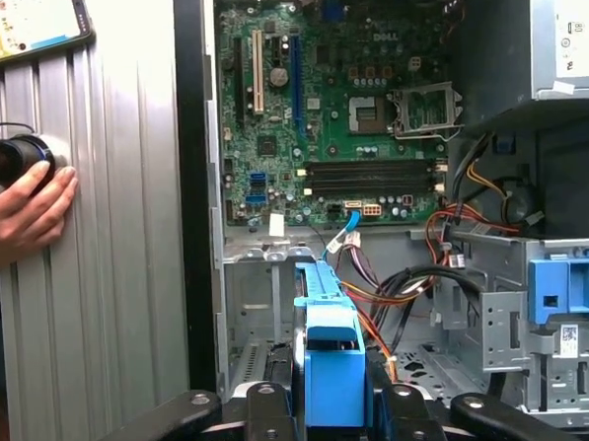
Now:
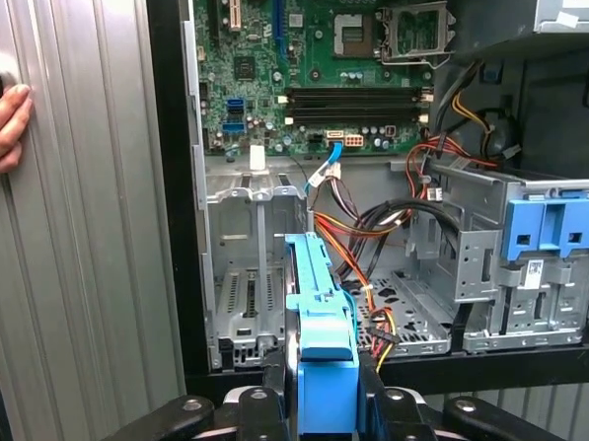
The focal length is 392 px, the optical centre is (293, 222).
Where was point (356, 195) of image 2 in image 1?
[375, 263]
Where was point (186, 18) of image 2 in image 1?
[210, 98]
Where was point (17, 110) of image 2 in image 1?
[65, 188]
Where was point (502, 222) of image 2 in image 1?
[526, 283]
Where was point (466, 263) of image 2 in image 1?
[491, 328]
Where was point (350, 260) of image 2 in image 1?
[372, 329]
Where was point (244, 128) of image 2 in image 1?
[265, 200]
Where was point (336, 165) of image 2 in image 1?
[356, 234]
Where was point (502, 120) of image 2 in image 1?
[521, 188]
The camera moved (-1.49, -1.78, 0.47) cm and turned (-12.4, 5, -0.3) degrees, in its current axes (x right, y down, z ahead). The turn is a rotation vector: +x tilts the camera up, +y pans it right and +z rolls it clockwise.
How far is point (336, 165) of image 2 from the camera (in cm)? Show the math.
Match in image 1: (356, 234)
Lens distortion: small
With the camera's turn undone = (356, 234) rotated by (12.4, -5, 0.3) degrees = (322, 149)
Shift in y = 149 − 165 = -16 px
Pixels from centre = 149 − 222 = -73 px
Depth = (focal length × move down − pixels from centre × move ahead) / shift = (392 × (-1.78) − (-73) × 0.47) / (-16) = (-697.76 − (-34.31)) / (-16) = -663.45 / (-16) = 41.5 cm
